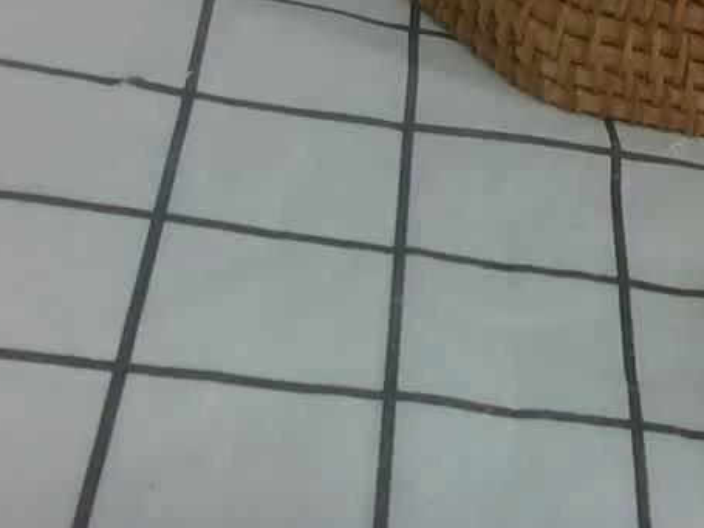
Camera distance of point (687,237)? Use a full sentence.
Point (687,237) sits 30.6 cm from the camera.
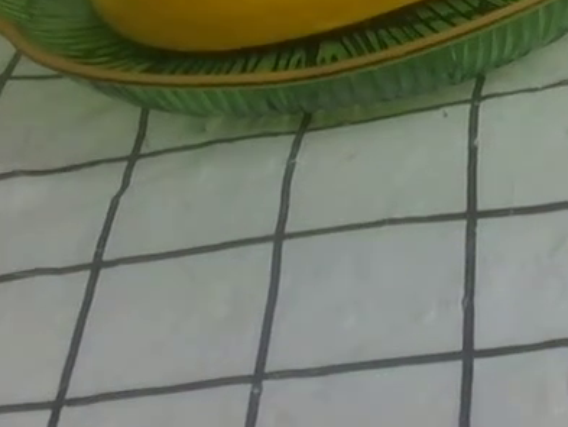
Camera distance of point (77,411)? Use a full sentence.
Point (77,411) sits 31.0 cm from the camera.
